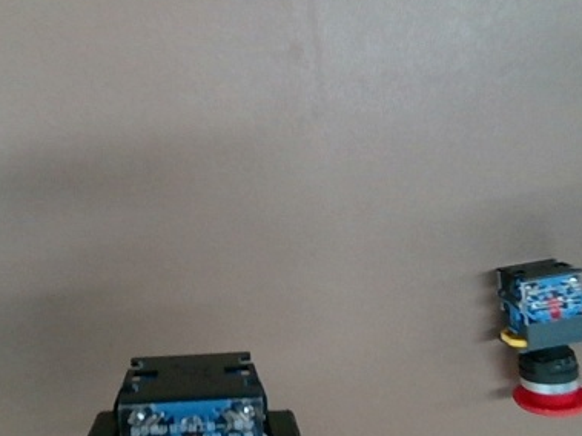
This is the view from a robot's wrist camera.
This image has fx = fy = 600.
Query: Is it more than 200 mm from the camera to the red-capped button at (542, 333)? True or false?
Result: true
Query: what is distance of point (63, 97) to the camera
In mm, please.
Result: 290 mm
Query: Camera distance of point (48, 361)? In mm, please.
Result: 315 mm
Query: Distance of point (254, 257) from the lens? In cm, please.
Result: 31.8 cm
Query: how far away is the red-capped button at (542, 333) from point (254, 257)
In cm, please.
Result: 15.2 cm
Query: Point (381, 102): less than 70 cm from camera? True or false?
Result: true
